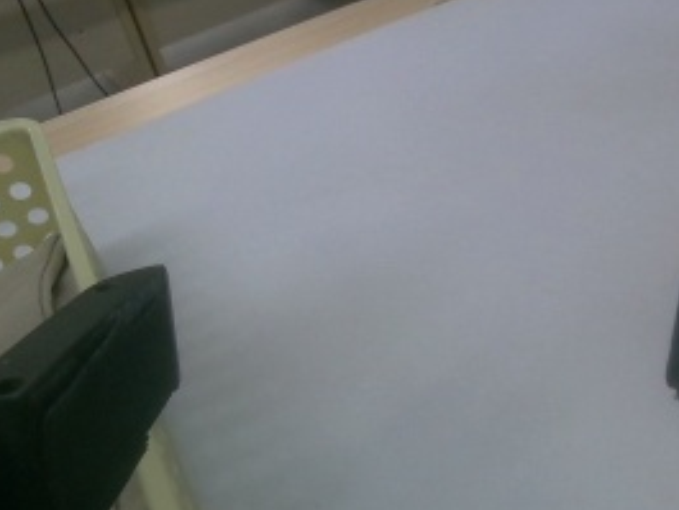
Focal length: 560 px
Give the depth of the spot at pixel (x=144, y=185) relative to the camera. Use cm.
34.7 centimeters
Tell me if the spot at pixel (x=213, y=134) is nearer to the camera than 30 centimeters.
No
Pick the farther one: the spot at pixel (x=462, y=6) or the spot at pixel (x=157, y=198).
The spot at pixel (x=462, y=6)
